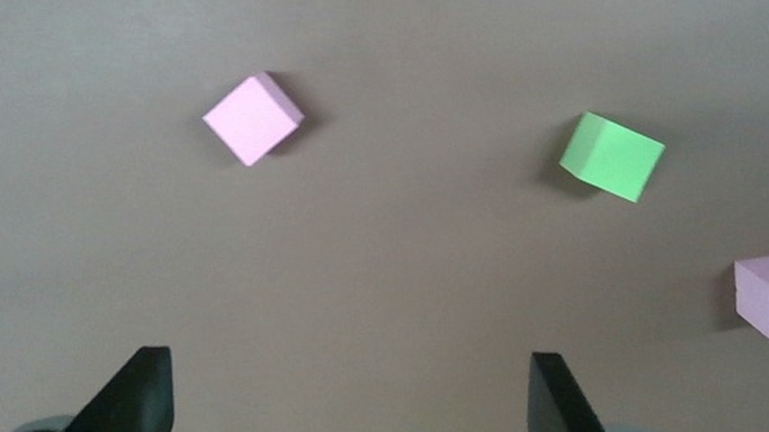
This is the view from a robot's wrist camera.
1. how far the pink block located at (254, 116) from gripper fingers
About 405 millimetres.
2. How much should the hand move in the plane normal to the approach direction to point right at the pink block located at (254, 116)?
Left by 111 millimetres and up by 62 millimetres.
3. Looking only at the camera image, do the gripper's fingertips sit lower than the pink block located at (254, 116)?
Yes.
